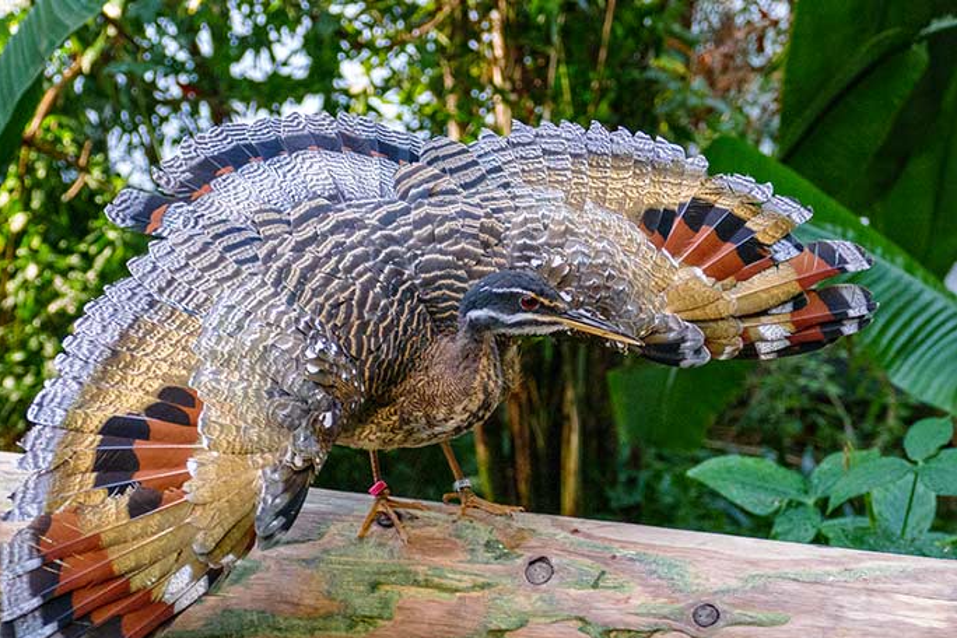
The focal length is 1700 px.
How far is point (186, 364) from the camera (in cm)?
97.1
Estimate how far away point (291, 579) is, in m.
1.00
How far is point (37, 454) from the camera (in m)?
0.94
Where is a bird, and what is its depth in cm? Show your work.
Location: (360, 337)
Opposite edges: (17, 491), (745, 176)
Size in pixels = √((745 − 17)² + (491 − 176)²) = 793 px
Real size ≈ 48.0 cm
Depth = focal length × real size / size in pixels = 1700 × 48.0 / 793 = 102.9 cm
